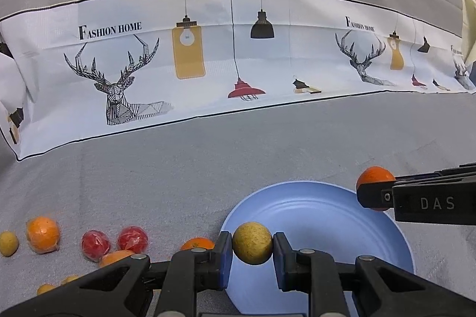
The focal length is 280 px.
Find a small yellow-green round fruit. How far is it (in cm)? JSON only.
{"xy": [252, 242], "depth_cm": 14.2}
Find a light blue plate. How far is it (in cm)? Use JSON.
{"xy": [337, 205], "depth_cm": 31.7}
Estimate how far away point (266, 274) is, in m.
0.249
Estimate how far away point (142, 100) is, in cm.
48.3
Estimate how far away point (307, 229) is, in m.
0.296
